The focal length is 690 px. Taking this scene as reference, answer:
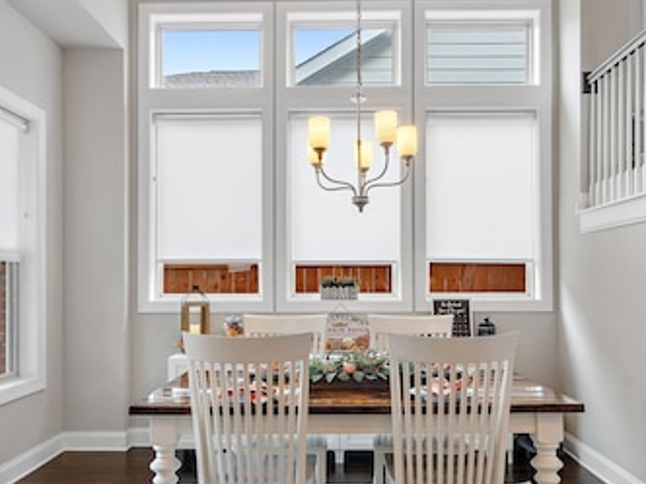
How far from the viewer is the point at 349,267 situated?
5.13 metres

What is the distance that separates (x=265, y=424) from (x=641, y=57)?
2808 millimetres

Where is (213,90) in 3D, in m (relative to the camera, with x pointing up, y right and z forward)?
(1.09, -0.80, 5.16)

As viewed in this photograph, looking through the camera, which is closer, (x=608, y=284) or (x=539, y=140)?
(x=608, y=284)

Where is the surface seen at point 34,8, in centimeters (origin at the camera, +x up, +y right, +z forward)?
(137, -170, 424)

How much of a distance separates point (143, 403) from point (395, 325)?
1.53m

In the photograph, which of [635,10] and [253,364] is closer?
[253,364]

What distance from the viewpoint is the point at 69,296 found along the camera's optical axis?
486 cm

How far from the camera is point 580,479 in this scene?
4.02m

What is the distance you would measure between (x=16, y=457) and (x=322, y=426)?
240cm

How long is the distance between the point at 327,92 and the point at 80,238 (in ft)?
6.71

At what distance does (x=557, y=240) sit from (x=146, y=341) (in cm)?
304

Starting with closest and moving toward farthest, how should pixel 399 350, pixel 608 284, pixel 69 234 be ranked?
pixel 399 350 → pixel 608 284 → pixel 69 234

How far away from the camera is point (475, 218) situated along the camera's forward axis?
16.7ft

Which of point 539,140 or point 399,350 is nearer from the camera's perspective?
point 399,350

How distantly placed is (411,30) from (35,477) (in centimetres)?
391

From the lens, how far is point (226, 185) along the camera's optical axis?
5.13m

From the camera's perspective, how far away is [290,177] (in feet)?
16.8

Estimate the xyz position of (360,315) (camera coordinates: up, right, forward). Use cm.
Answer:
(-54, 27, 496)

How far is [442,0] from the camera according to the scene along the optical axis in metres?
5.15

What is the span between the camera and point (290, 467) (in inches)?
98.0

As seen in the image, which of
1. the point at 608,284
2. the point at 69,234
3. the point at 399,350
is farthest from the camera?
the point at 69,234

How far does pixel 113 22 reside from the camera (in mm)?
4791
